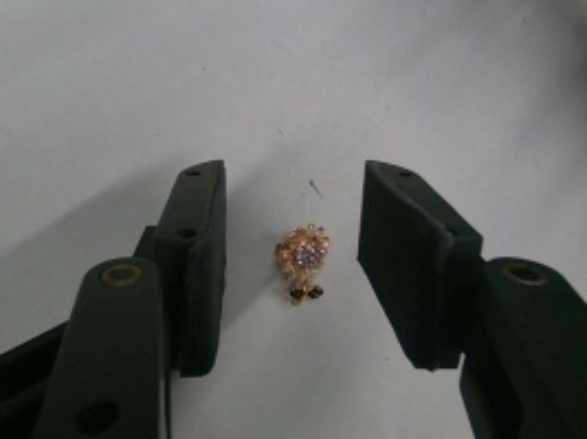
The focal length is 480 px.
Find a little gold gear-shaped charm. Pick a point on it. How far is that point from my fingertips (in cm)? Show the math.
Where the fingertips would meet: pixel (302, 229), depth ≈ 11.4 cm
Little gold gear-shaped charm: pixel (302, 249), depth ≈ 12.8 cm
Ahead = object depth − fingertip depth = 12.8 − 11.4 = 1.4 cm
Right of the fingertips ≈ 0.1 cm
Down from the fingertips ≈ 0.6 cm
Total distance = √(ahead² + right² + down²) = √(1.4² + 0.1² + 0.6²) = 1.5 cm
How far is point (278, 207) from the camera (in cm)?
13.2
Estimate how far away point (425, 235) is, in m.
0.079
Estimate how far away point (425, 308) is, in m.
0.080
